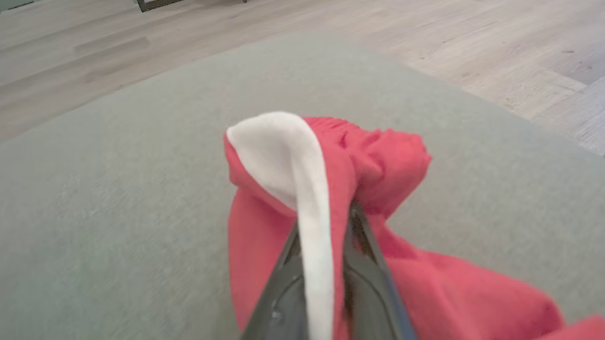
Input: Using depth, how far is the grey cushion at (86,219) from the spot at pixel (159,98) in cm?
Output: 18cm.
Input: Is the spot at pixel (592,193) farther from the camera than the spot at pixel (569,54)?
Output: No.
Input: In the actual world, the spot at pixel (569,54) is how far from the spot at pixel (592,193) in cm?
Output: 110cm.
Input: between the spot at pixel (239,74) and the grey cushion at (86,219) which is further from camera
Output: The spot at pixel (239,74).
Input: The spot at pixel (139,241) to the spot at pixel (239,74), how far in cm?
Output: 24cm.
